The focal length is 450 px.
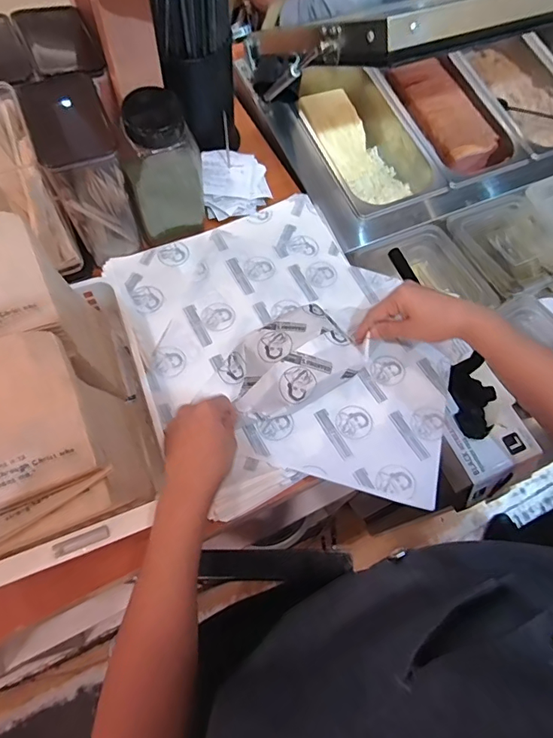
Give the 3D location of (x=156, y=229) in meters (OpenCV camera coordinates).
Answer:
(-0.164, -0.190, 0.612)

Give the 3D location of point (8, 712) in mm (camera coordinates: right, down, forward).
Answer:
(-619, 792, 1061)

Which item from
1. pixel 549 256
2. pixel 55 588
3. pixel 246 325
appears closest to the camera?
pixel 55 588

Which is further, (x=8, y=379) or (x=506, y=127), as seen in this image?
(x=506, y=127)

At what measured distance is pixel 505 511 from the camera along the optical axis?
4.497ft

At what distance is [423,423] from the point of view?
20.50 inches

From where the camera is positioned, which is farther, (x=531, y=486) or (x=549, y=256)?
(x=531, y=486)

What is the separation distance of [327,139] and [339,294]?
358 millimetres

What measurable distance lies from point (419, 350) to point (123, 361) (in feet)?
1.198

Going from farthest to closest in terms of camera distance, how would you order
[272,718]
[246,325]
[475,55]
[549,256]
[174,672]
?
[475,55] → [549,256] → [246,325] → [174,672] → [272,718]

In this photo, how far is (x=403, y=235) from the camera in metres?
0.682

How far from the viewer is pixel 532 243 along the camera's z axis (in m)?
0.725

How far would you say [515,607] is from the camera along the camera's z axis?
283mm

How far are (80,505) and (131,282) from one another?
0.308m

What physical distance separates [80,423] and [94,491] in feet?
0.233

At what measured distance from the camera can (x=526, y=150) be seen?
75.5 cm

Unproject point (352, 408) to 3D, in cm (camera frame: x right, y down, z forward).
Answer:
(8.9, 4.6, 53.1)

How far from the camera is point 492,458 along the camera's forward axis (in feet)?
1.884

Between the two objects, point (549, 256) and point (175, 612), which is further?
point (549, 256)

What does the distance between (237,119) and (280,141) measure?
0.108 m

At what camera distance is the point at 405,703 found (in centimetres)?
23.2

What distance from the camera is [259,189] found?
655mm

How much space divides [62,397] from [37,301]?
0.089 metres
